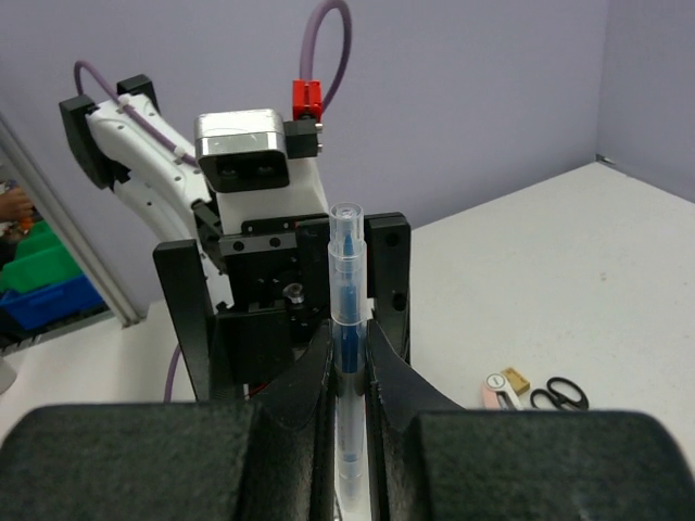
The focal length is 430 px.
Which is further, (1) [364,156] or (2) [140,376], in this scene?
(1) [364,156]

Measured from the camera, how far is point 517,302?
627 millimetres

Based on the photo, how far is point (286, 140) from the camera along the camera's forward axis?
0.198 metres

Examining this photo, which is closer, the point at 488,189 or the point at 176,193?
the point at 176,193

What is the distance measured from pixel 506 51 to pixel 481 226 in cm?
32.1

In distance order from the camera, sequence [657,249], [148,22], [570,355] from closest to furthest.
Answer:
[570,355] → [148,22] → [657,249]

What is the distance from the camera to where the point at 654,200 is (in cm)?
74.3

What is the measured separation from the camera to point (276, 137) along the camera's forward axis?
0.194 metres

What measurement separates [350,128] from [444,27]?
0.232 m

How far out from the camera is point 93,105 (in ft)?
1.369

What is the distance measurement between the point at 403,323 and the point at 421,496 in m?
0.189

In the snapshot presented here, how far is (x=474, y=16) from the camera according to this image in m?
0.727

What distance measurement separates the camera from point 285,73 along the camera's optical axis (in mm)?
690

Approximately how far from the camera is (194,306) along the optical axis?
21.1cm

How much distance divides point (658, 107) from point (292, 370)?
0.917 metres

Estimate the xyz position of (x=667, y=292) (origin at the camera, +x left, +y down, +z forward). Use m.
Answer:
(-0.424, 0.035, 0.575)

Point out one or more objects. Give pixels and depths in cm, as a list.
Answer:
- thin pen [345,277]: 10.8 cm

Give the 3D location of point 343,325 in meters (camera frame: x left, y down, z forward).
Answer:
(0.003, 0.016, 0.116)
